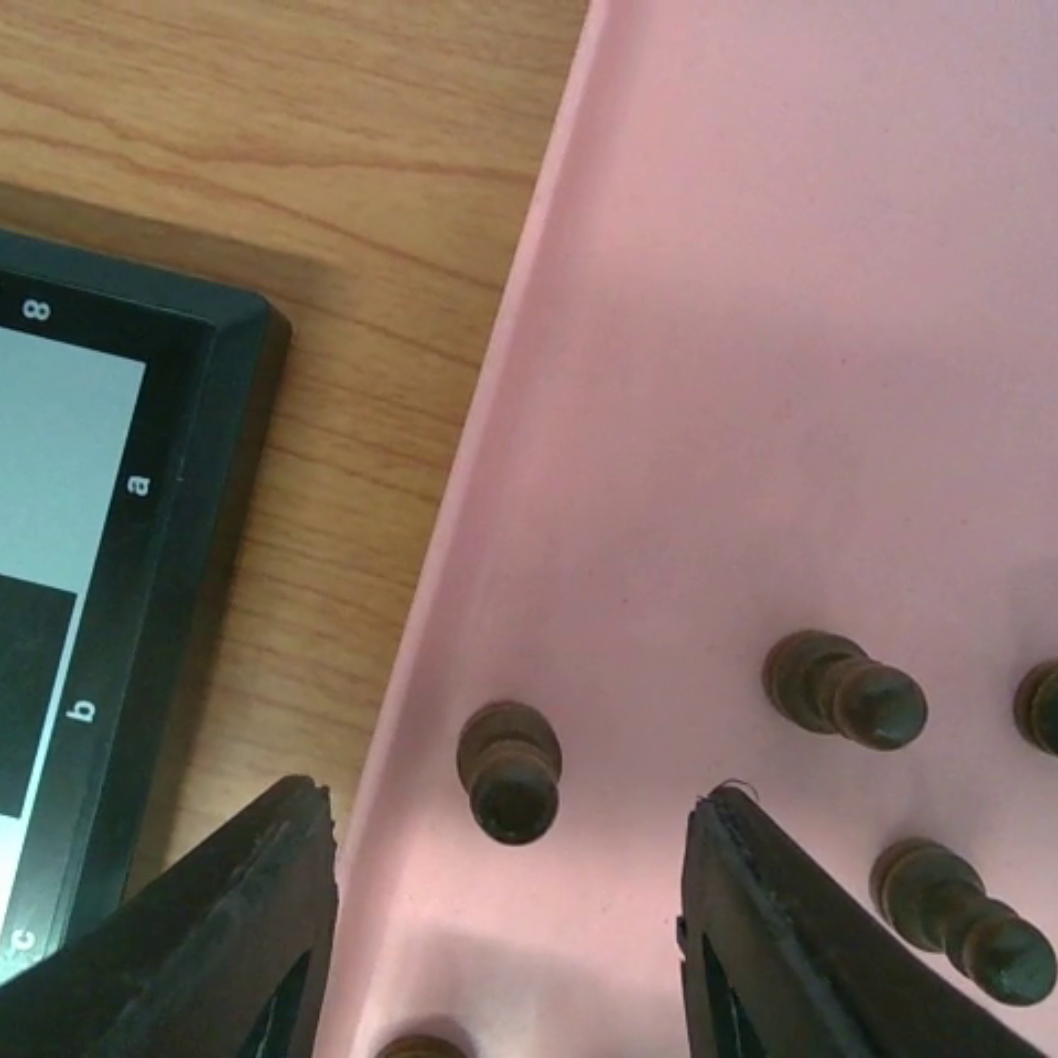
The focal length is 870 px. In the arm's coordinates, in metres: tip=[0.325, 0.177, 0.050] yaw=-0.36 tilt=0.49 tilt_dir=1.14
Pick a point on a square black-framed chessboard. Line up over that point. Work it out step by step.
Square black-framed chessboard: at (36, 413)
Spot straight below the gripper: (517, 807)
Gap right in the picture ≈ -0.066 m
Gap up in the picture ≈ 0.050 m
Picture right, in the arm's axes = (cos(yaw), sin(yaw)) = (cos(-0.36), sin(-0.36)) = (0.936, -0.352)
Picture up, in the arm's axes = (-sin(yaw), cos(yaw)) = (0.352, 0.936)
Move = gap right × picture right + gap up × picture up = -0.066 × (0.936, -0.352) + 0.050 × (0.352, 0.936) = (-0.044, 0.070) m
New position = tip + move = (0.325, 0.177) + (-0.044, 0.070) = (0.281, 0.247) m
Length of the move = √((-0.044)² + 0.070²) = 0.083 m
Lined up before the move (within 0.02 m)? 0.083 ≥ 0.02, so no
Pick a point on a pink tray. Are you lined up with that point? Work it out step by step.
Pink tray: at (849, 362)
Spot straight below the gripper: (517, 807)
Gap right in the picture ≈ 0.054 m
Gap up in the picture ≈ 0.062 m
Picture right, in the arm's axes = (cos(yaw), sin(yaw)) = (cos(-0.36), sin(-0.36)) = (0.936, -0.352)
Picture up, in the arm's axes = (-sin(yaw), cos(yaw)) = (0.352, 0.936)
Move = gap right × picture right + gap up × picture up = 0.054 × (0.936, -0.352) + 0.062 × (0.352, 0.936) = (0.072, 0.039) m
New position = tip + move = (0.325, 0.177) + (0.072, 0.039) = (0.397, 0.216) m
Length of the move = √(0.072² + 0.039²) = 0.082 m
Lined up (within 0.02 m)? 0.082 ≥ 0.02, so no
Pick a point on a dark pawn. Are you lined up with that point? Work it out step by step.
Dark pawn: at (929, 891)
Spot straight below the gripper: (517, 807)
Gap right in the picture ≈ 0.061 m
Gap up in the picture ≈ -0.018 m
Picture right, in the arm's axes = (cos(yaw), sin(yaw)) = (cos(-0.36), sin(-0.36)) = (0.936, -0.352)
Picture up, in the arm's axes = (-sin(yaw), cos(yaw)) = (0.352, 0.936)
Move = gap right × picture right + gap up × picture up = 0.061 × (0.936, -0.352) + (-0.018) × (0.352, 0.936) = (0.051, -0.038) m
New position = tip + move = (0.325, 0.177) + (0.051, -0.038) = (0.376, 0.139) m
Length of the move = √(0.051² + (-0.038)²) = 0.064 m
Lined up (within 0.02 m)? 0.064 ≥ 0.02, so no
